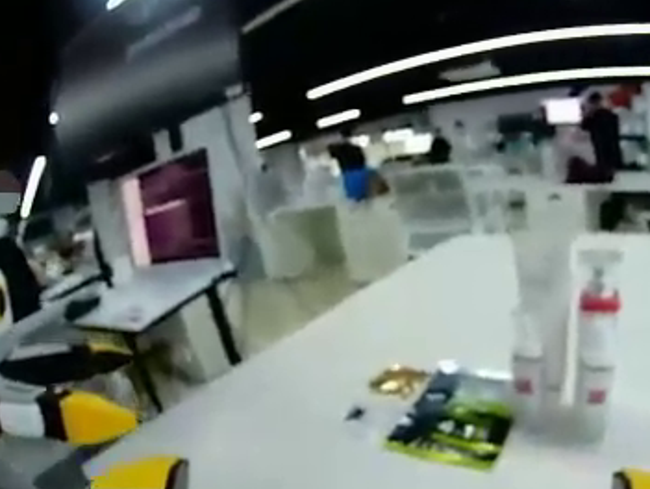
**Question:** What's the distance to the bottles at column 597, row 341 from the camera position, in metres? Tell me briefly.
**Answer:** Maybe 0.25 m.

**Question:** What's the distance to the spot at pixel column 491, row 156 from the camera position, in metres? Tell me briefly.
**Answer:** Maybe 4.86 m.

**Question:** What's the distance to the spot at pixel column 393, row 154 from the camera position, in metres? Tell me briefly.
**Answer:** Maybe 5.36 m.

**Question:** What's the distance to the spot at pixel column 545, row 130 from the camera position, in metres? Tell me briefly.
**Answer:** Maybe 4.41 m.

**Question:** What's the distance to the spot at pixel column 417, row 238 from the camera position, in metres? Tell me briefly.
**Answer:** Maybe 2.18 m.

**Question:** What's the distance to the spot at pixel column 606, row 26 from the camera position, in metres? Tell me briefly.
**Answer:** Maybe 3.13 m.

